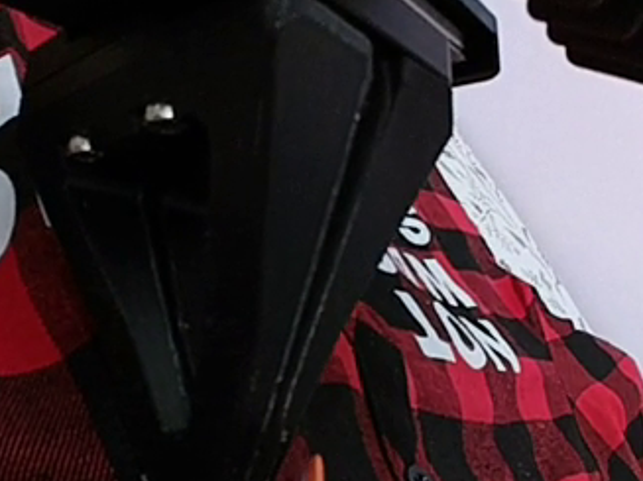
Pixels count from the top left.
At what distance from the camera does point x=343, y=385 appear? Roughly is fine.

Around 0.20 m.

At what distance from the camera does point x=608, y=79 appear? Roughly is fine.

Around 0.63 m.

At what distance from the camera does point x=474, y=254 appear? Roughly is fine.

Around 0.46 m.

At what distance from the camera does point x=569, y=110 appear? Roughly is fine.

Around 0.65 m.

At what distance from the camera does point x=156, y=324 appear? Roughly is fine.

Around 0.11 m.

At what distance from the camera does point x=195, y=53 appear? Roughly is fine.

Around 0.09 m.

